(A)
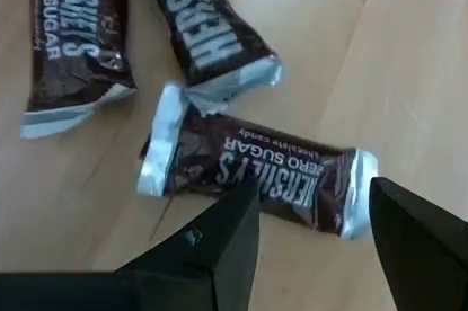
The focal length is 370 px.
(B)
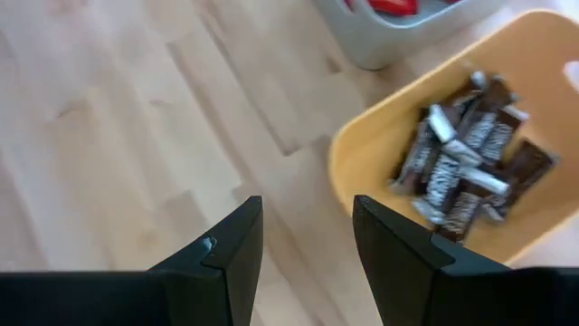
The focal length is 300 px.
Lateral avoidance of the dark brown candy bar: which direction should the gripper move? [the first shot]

right

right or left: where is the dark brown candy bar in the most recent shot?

right

